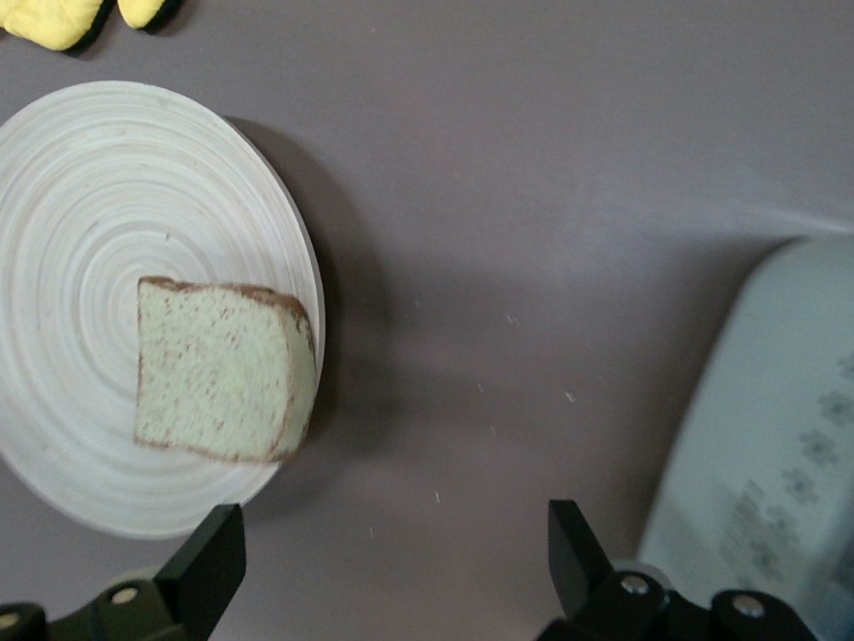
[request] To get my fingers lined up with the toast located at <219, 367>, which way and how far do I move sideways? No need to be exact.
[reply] 0.12 m left
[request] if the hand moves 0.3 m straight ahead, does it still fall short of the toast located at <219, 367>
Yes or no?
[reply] no
